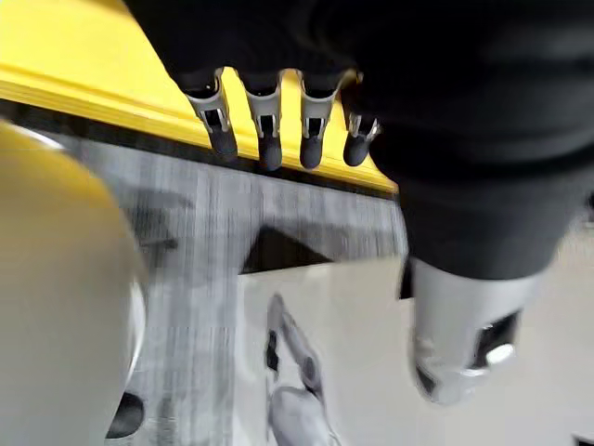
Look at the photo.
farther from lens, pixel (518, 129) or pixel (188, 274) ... Pixel (188, 274).
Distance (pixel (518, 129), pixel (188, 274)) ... 23.6 in.
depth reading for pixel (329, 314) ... 12.6 in.
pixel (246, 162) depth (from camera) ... 27.8 in.
